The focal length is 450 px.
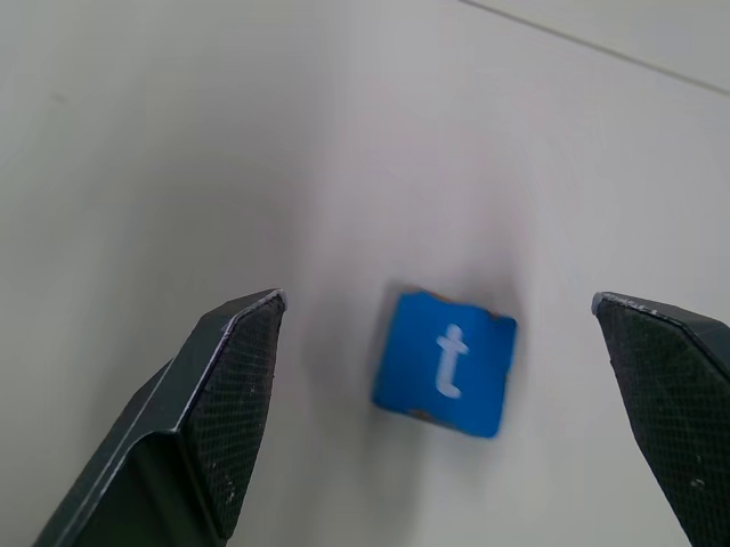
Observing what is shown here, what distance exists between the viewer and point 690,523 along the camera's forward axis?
0.068 meters

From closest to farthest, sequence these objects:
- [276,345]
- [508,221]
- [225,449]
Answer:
[225,449]
[276,345]
[508,221]

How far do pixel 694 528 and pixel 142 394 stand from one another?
0.276 feet

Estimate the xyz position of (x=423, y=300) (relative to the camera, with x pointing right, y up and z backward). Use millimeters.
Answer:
(16, -7, -116)

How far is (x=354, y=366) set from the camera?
110mm

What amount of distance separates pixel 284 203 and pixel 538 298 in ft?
0.247

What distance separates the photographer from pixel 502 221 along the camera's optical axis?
133 millimetres

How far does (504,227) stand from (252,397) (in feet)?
0.292

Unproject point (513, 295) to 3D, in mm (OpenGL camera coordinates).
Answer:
(42, -6, -125)

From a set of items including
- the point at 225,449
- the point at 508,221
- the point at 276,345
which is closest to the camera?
the point at 225,449

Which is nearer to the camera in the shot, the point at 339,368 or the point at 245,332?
the point at 245,332

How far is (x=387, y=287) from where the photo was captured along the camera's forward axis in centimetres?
11.9

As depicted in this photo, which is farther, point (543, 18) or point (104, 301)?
point (543, 18)

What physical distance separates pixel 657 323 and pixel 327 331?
6.9 cm

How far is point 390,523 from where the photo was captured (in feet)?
0.330

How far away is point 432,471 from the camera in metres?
0.107

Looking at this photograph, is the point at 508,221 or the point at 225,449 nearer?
the point at 225,449

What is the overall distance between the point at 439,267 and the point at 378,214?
23 millimetres

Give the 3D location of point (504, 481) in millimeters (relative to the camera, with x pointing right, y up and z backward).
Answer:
(34, -50, -107)

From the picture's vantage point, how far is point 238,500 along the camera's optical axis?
0.235 ft

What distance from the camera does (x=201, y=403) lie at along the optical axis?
0.062 m

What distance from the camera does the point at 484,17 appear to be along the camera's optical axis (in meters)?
0.166

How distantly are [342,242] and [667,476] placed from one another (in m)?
0.084
